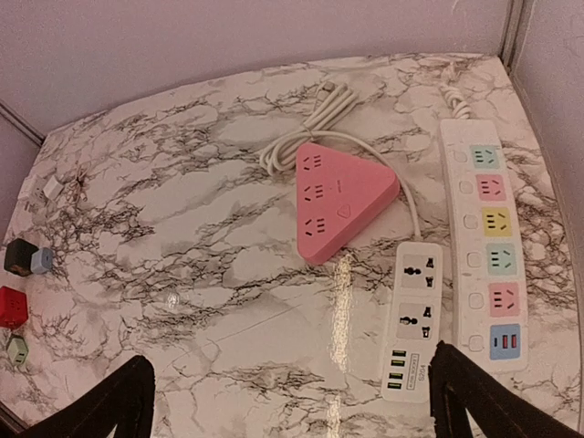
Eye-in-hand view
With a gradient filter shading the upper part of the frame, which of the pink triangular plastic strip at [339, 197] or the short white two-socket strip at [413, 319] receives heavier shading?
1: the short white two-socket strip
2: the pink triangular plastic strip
2
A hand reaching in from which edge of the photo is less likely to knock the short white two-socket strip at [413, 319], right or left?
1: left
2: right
1
